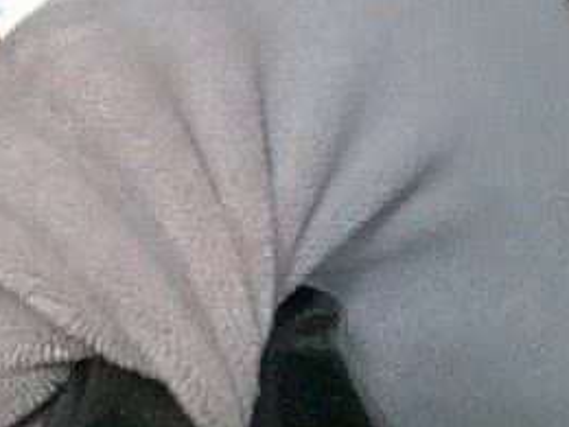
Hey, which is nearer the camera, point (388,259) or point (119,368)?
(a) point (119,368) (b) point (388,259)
a
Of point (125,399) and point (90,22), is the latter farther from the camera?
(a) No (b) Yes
b
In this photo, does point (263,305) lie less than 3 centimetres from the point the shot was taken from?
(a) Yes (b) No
b
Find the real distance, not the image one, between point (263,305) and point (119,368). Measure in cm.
1.5 centimetres
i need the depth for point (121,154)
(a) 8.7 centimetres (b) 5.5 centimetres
a
